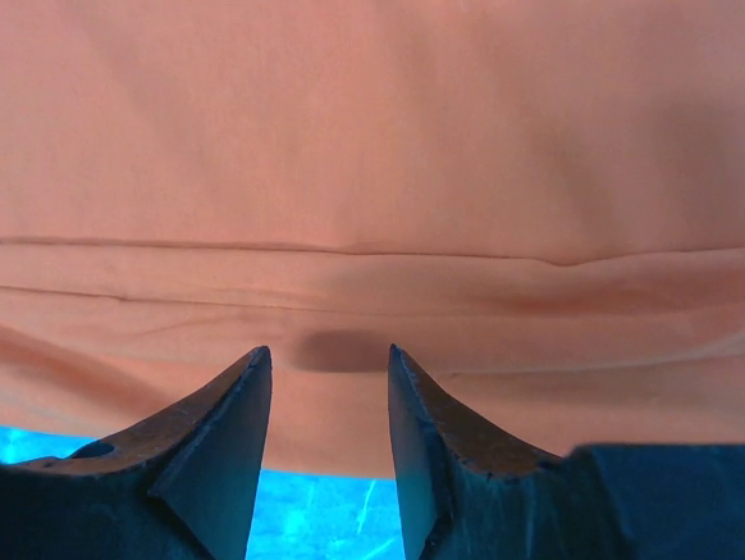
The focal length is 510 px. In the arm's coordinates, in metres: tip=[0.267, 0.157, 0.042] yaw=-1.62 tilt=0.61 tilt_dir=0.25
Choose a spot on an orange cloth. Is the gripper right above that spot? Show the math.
Orange cloth: pixel (487, 182)
Going straight down, the gripper lands at: (349, 325)
Error right in the image ≈ 0.043 m
Error up in the image ≈ 0.050 m
Image right, in the arm's axes = (cos(yaw), sin(yaw)) = (cos(-1.62), sin(-1.62)) = (-0.049, -0.999)
Image up, in the arm's axes = (-sin(yaw), cos(yaw)) = (0.999, -0.049)
Move = error right × image right + error up × image up = 0.043 × (-0.049, -0.999) + 0.050 × (0.999, -0.049) = (0.048, -0.045) m
New position = tip + move = (0.267, 0.157) + (0.048, -0.045) = (0.315, 0.112) m
Distance to move = √(0.048² + (-0.045)²) = 0.066 m
Lined up (within 0.02 m)? 0.066 ≥ 0.02, so no
